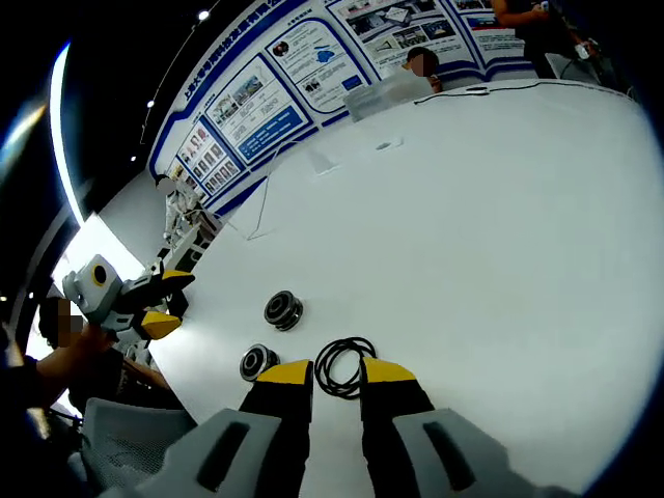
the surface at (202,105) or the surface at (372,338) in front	The surface at (372,338).
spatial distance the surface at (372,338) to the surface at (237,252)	0.415 meters.
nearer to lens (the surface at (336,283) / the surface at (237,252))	The surface at (336,283).
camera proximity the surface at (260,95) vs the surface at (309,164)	The surface at (309,164).
